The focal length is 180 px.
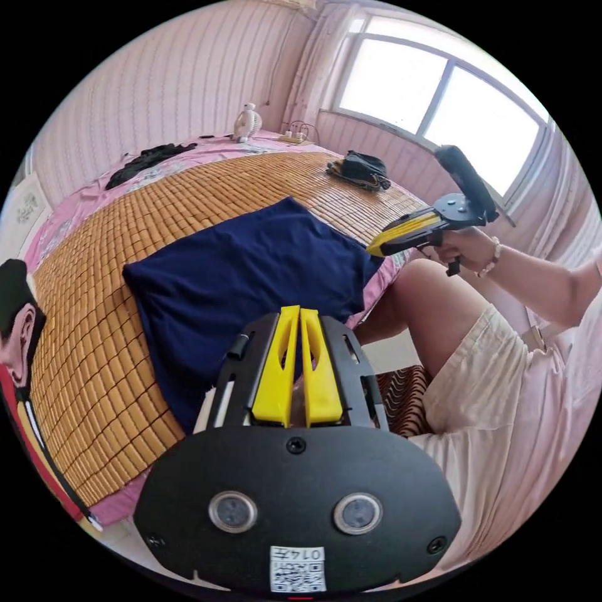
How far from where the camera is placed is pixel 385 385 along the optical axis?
410mm

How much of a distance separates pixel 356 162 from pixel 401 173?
1.28 meters

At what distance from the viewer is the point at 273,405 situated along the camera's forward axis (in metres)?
0.06

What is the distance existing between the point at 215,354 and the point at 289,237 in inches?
12.46

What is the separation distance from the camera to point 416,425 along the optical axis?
0.26 meters

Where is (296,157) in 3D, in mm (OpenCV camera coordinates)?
(-34, -985, 914)

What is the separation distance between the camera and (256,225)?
0.43 meters

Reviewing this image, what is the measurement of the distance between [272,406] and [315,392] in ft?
0.06

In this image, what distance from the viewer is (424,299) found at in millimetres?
380

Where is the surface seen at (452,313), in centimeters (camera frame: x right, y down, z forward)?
(33.1, 1.2, 30.7)

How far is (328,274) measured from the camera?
1.230ft

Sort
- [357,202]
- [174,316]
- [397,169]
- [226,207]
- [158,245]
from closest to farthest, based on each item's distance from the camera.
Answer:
[174,316] < [158,245] < [226,207] < [357,202] < [397,169]

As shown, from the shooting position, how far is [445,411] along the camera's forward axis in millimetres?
215

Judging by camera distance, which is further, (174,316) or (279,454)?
(174,316)

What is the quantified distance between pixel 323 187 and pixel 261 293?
0.64 m

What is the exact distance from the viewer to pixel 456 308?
0.30m

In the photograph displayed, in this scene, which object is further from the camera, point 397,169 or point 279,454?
point 397,169

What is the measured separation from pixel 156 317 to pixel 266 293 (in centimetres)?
20.4

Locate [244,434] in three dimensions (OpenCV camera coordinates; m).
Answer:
(-0.019, 0.042, 0.048)

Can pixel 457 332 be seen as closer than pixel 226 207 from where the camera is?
Yes

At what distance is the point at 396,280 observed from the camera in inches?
19.43

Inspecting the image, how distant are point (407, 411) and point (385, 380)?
0.443ft

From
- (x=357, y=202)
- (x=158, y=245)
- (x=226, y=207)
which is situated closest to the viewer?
(x=158, y=245)
